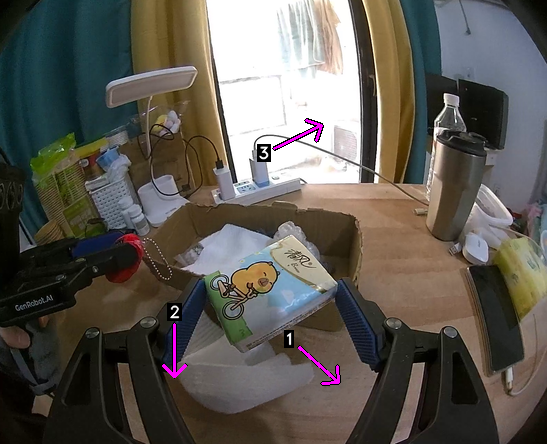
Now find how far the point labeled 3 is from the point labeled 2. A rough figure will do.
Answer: 191 cm.
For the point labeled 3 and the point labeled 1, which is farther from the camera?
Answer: The point labeled 3.
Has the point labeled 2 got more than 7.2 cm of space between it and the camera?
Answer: Yes.
